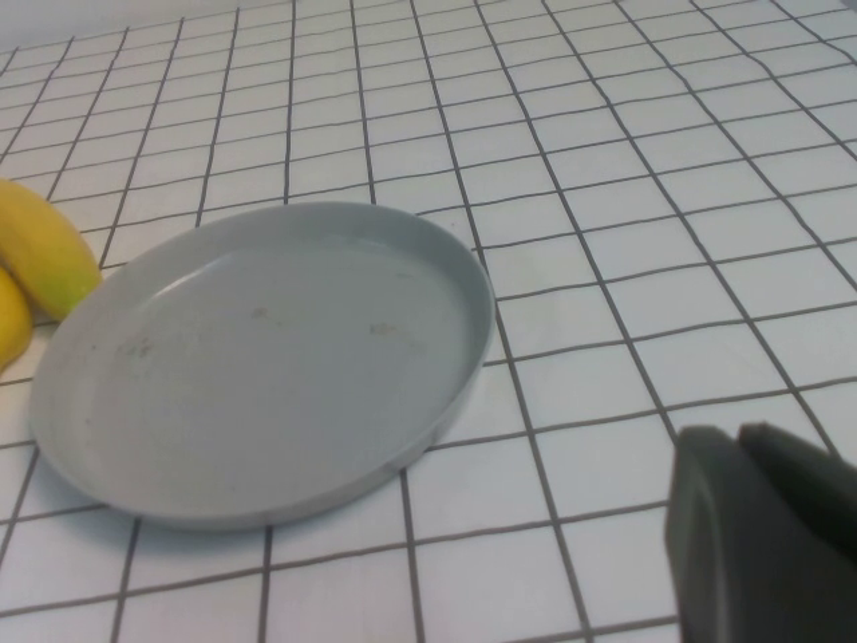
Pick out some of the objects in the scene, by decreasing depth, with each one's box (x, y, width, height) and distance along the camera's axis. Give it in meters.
- yellow banana: [0, 180, 102, 140], 0.387 m
- gray plate: [29, 204, 464, 325], 0.346 m

